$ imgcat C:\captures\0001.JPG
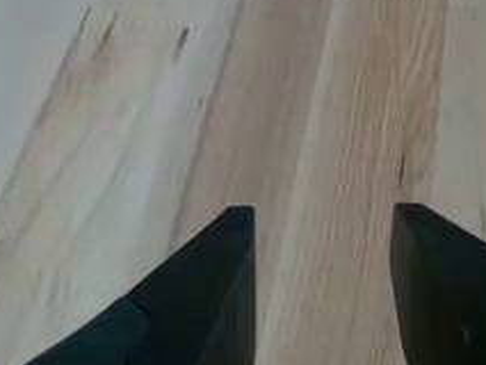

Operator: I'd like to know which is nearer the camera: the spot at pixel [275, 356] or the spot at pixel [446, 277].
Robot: The spot at pixel [446, 277]
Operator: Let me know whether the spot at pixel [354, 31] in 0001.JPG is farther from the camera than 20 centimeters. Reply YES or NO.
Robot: YES
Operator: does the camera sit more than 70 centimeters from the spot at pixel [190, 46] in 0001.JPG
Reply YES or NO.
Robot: NO
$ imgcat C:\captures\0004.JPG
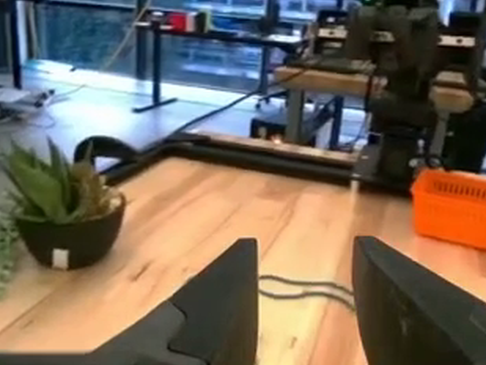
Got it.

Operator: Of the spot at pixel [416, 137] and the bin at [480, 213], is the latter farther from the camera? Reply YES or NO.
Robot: NO
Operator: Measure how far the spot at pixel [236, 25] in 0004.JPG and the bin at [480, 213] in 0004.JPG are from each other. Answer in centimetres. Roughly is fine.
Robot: 442 centimeters
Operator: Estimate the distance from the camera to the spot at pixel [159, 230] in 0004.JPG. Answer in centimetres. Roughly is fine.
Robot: 59 centimeters
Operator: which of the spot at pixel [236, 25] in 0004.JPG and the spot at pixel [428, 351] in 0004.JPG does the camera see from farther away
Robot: The spot at pixel [236, 25] in 0004.JPG
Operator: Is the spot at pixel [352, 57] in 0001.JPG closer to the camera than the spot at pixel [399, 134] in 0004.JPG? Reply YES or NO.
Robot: YES
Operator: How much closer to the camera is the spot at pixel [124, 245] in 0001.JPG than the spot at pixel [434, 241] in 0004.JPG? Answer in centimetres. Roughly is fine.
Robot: 38 centimeters
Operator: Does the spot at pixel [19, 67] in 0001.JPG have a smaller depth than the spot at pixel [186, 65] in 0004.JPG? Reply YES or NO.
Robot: YES
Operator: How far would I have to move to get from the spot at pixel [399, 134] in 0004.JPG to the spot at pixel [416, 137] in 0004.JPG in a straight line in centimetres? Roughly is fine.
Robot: 2 centimeters
